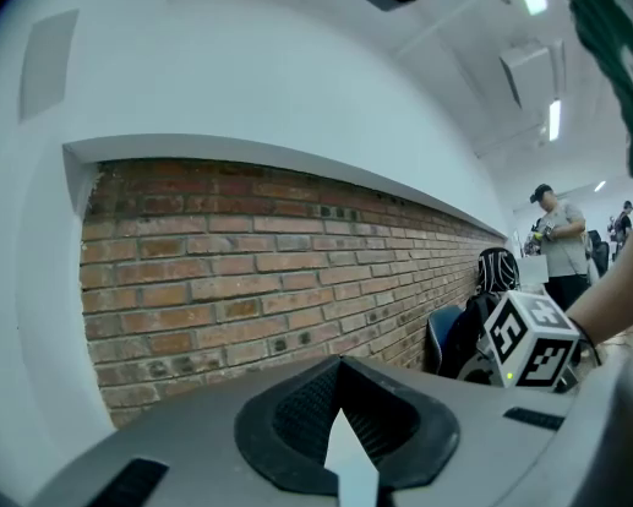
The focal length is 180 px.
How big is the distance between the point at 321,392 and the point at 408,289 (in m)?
0.85

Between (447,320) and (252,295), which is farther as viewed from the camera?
(447,320)

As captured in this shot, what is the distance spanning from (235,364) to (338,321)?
0.34 meters

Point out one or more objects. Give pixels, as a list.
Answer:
- people (562, 233)

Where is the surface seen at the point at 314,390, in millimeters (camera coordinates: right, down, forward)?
(-2, 65, 75)

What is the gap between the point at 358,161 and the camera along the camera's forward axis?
0.58 metres

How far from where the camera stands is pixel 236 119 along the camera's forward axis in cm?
40.3

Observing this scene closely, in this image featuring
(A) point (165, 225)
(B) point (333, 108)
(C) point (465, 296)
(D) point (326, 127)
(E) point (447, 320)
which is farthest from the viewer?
(C) point (465, 296)

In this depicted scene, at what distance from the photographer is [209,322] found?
1.368 feet

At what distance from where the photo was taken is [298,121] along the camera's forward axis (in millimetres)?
494

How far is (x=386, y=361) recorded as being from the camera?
0.65m

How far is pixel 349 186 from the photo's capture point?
2.469 feet

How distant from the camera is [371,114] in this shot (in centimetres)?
70.8

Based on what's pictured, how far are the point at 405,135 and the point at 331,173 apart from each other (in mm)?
591

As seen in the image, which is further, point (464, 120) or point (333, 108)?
point (464, 120)

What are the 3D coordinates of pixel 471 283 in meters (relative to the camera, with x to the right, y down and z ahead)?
(1.354, 0.243, 1.282)

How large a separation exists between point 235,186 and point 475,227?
2303 mm

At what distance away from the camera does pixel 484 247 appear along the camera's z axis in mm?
1739
